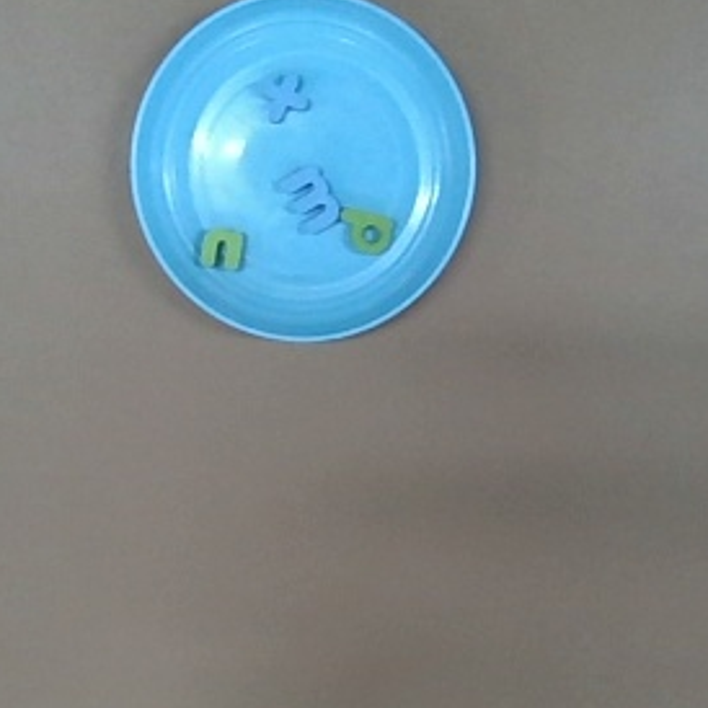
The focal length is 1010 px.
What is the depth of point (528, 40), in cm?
59.4
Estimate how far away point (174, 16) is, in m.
0.58
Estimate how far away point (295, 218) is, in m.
0.60
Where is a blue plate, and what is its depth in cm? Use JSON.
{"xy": [303, 166], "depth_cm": 59.7}
